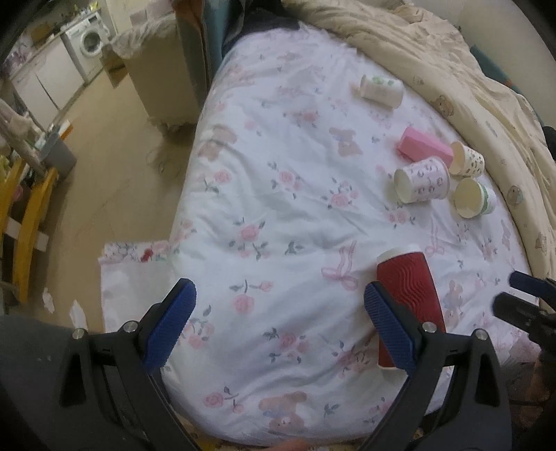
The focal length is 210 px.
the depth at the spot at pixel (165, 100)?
64.0 centimetres
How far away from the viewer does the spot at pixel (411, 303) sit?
17.3 centimetres
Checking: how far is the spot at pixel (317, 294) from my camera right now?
21.8 centimetres
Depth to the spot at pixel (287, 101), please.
32.4 centimetres
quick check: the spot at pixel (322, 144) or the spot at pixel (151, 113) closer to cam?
the spot at pixel (322, 144)
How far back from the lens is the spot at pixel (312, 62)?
38.5 centimetres
